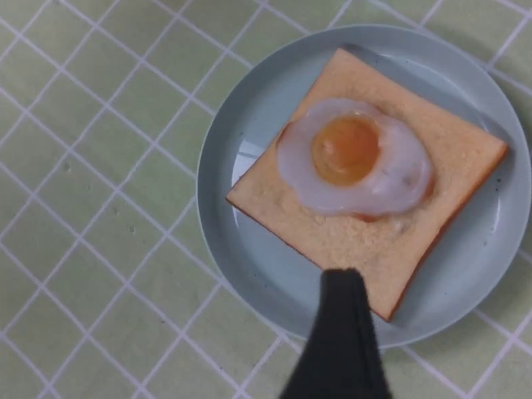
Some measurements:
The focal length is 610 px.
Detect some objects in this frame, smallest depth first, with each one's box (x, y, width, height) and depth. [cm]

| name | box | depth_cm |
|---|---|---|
| bread slice | [227, 49, 281, 272] | 33.1 |
| gray plate | [197, 26, 334, 320] | 33.4 |
| fried egg | [276, 98, 158, 122] | 34.0 |

